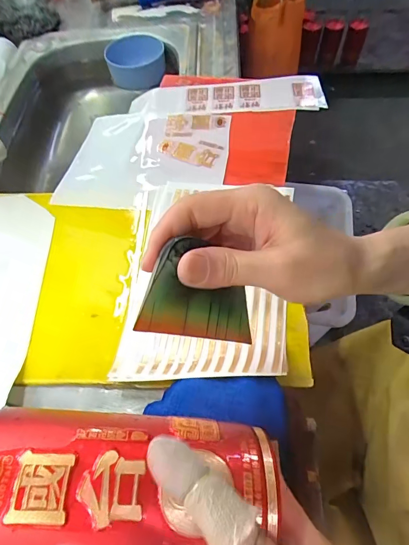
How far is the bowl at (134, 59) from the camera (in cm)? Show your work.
Endpoints: (105, 62), (165, 62)
True size: about 11.7 cm
Apparent size = 165 - 105 = 60 px
Focal length: about 350 px
Distance from the camera = focal length * true size / apparent size = 350 * 11.7 / 60 = 68.2 cm
